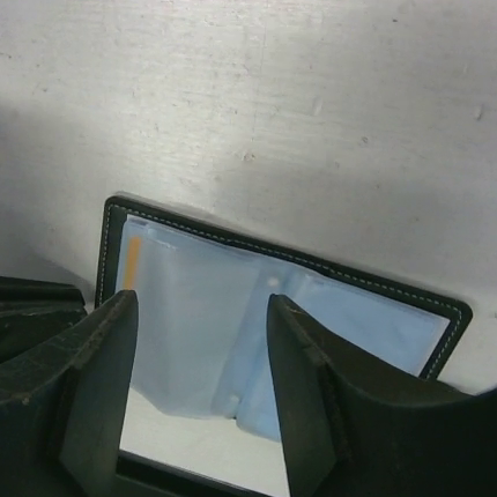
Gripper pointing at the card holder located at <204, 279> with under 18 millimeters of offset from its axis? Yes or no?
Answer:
No.
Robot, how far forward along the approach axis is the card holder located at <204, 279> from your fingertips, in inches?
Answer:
1.3 inches.
